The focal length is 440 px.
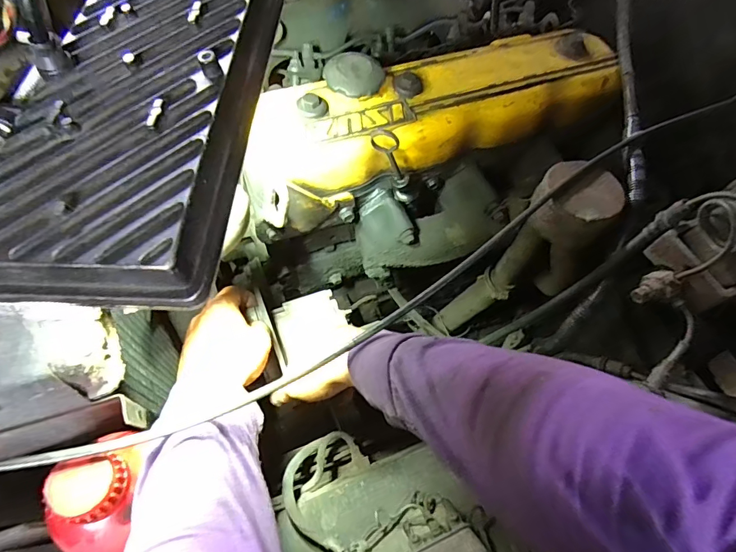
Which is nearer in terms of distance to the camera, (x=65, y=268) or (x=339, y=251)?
(x=65, y=268)

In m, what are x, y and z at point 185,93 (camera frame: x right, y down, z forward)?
(-0.081, -0.082, 0.196)

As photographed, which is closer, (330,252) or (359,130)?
(359,130)

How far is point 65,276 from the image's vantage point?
0.536 ft

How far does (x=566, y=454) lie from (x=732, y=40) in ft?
2.017

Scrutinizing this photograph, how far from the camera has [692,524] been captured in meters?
0.186

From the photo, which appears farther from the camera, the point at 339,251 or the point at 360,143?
the point at 339,251

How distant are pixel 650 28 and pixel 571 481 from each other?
0.707m

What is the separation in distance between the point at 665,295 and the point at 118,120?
1.424 ft

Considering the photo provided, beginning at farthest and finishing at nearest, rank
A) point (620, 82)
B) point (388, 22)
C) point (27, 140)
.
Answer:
point (388, 22), point (620, 82), point (27, 140)

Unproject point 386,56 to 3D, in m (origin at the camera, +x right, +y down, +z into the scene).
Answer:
(0.025, -0.302, 0.603)

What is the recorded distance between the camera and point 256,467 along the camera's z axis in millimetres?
312

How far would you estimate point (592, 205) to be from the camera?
43.6 cm

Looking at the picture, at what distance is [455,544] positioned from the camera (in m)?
0.315

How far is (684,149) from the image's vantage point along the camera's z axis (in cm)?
64.9

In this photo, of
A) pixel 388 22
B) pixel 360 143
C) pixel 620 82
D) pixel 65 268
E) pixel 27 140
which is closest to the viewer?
pixel 65 268

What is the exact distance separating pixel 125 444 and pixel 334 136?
336mm

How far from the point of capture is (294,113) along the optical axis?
46.7 cm

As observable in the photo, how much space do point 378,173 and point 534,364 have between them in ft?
1.054

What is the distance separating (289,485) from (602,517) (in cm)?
30.4

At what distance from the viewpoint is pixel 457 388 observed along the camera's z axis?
28.4cm

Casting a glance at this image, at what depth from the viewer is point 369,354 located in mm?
336

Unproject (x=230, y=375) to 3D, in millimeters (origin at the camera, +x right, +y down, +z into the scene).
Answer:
(-120, 86, 382)
